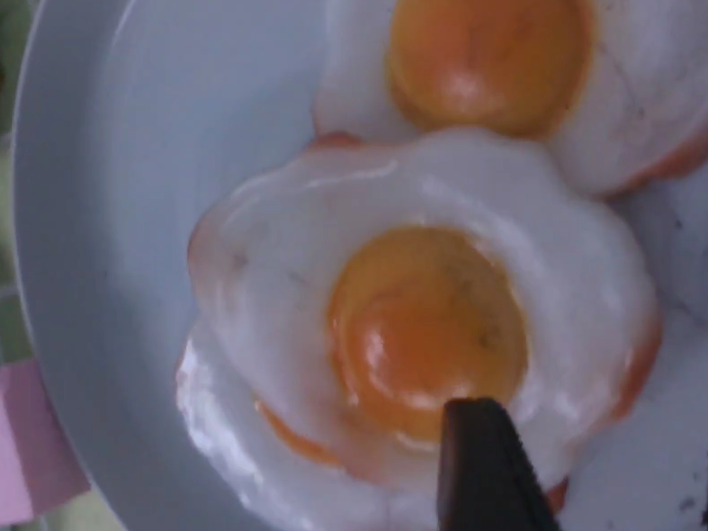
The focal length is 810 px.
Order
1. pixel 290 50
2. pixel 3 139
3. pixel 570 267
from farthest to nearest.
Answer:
pixel 3 139
pixel 290 50
pixel 570 267

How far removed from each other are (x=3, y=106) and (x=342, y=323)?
0.132m

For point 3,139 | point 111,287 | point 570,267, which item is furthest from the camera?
point 3,139

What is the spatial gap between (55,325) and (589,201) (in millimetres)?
130

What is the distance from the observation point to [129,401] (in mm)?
202

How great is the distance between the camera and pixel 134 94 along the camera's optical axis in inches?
7.82

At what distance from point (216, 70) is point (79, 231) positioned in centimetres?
5.5

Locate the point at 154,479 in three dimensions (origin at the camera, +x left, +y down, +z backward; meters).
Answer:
(0.049, 0.053, -0.198)

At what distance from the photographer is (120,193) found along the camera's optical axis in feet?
0.667

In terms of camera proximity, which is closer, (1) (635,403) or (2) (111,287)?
(1) (635,403)

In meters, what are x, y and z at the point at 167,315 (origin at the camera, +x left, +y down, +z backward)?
(0.047, 0.013, -0.201)

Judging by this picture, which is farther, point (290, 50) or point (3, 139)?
point (3, 139)

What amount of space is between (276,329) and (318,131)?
1.73 inches

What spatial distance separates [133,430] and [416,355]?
0.277 feet

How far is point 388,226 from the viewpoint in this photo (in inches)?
6.28

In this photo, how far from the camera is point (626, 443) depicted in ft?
0.520

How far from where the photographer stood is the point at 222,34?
187 mm

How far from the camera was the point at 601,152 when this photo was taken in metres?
0.152

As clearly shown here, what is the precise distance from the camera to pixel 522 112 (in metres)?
0.156

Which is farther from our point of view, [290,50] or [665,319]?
[290,50]

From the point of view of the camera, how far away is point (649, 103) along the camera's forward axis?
146mm

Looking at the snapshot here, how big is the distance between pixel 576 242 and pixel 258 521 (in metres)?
0.099

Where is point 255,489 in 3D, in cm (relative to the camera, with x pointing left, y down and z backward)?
(2.3, 5.3, -19.2)
